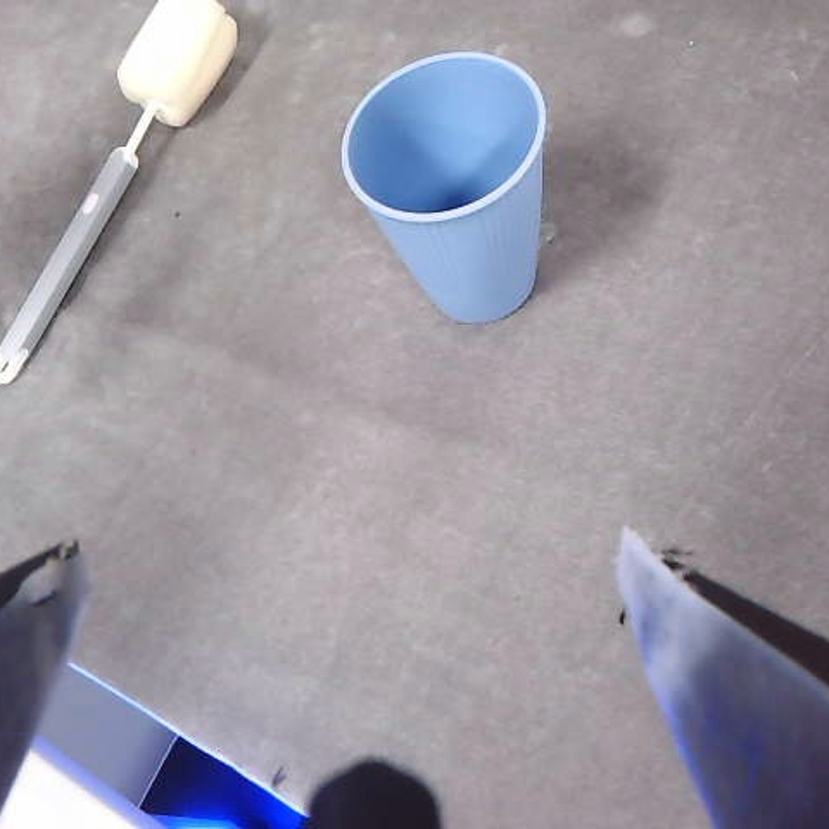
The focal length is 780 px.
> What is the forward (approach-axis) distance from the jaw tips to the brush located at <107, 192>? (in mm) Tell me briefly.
Around 399 mm forward.
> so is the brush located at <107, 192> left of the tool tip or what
Yep.
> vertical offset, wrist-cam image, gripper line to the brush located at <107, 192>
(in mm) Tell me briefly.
Just 23 mm up.
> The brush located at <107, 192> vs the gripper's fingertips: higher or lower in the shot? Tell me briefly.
In the shot, the brush located at <107, 192> appears higher than the gripper's fingertips.
